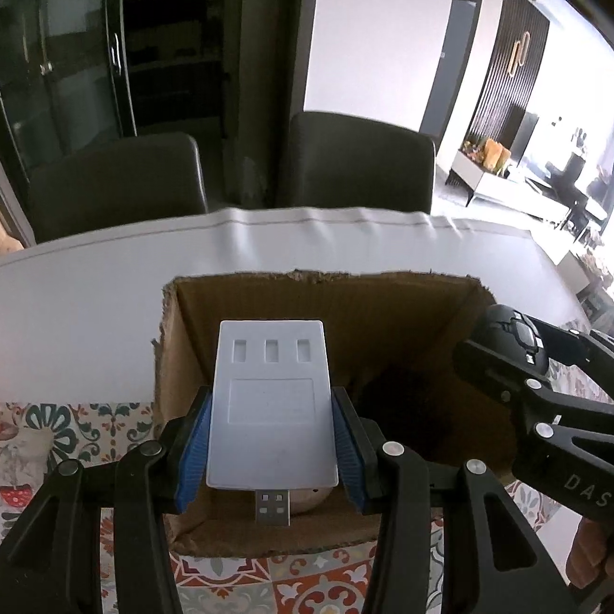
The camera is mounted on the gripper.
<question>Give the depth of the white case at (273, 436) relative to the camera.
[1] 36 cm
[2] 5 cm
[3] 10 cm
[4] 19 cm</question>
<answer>[3] 10 cm</answer>
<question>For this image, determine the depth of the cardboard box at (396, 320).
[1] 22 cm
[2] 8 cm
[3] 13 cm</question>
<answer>[1] 22 cm</answer>
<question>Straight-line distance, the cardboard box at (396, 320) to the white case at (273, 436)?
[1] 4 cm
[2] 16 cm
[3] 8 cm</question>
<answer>[2] 16 cm</answer>
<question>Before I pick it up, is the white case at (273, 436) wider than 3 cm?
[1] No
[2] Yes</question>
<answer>[2] Yes</answer>
